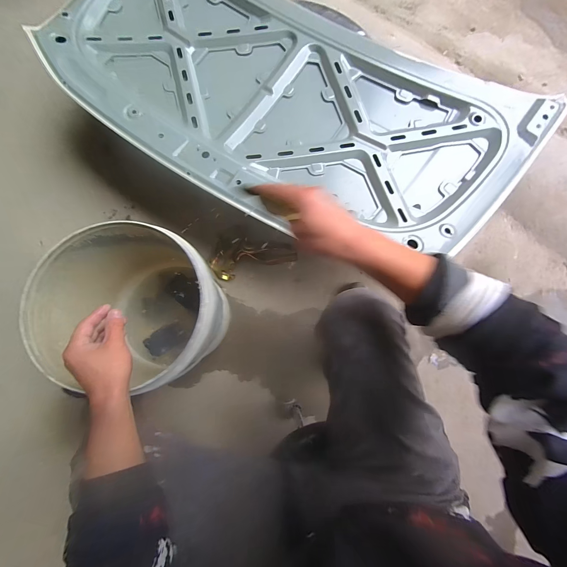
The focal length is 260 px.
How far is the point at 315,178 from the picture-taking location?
2.144 feet

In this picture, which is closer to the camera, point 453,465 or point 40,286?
point 453,465

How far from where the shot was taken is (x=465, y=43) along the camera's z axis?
3.317 feet

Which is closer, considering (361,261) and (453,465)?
(361,261)

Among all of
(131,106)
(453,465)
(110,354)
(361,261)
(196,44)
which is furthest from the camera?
(196,44)

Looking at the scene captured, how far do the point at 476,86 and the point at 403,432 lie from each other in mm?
866

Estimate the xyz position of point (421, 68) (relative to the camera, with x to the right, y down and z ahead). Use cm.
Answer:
(38.0, -59.1, 70.9)

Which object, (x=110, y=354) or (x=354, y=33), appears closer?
(x=110, y=354)

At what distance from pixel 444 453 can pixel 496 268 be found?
0.711 metres

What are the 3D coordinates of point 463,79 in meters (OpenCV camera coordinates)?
(0.481, -0.545, 0.690)

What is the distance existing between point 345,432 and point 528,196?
980mm

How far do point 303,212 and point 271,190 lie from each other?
1.87 inches

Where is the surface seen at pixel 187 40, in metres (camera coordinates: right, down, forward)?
(-0.271, -0.686, 0.728)

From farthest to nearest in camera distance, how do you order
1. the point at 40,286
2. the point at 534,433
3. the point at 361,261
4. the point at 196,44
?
1. the point at 196,44
2. the point at 40,286
3. the point at 361,261
4. the point at 534,433

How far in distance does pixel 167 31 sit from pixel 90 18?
0.722 feet

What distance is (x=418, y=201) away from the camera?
0.635 meters

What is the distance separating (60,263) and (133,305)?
0.225m

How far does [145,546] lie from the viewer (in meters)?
0.274

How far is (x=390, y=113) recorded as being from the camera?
2.291ft

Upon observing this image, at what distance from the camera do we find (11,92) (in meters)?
1.033

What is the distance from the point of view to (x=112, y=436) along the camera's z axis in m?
0.303

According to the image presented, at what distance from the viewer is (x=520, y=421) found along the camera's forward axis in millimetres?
203

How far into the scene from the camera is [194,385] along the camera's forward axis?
74.2 centimetres
